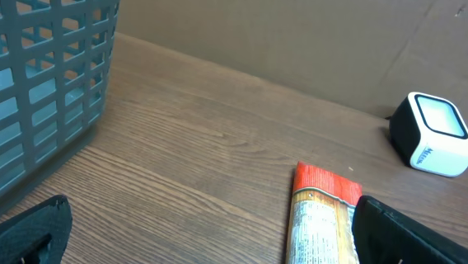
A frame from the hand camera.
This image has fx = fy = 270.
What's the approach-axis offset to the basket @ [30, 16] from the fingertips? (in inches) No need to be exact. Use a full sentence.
The gripper's remaining advance to be level with the basket @ [30, 16] is 4 inches.

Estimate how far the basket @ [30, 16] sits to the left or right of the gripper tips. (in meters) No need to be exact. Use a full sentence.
To be in line with the basket @ [30, 16], the fingertips should slide 0.11 meters to the left.

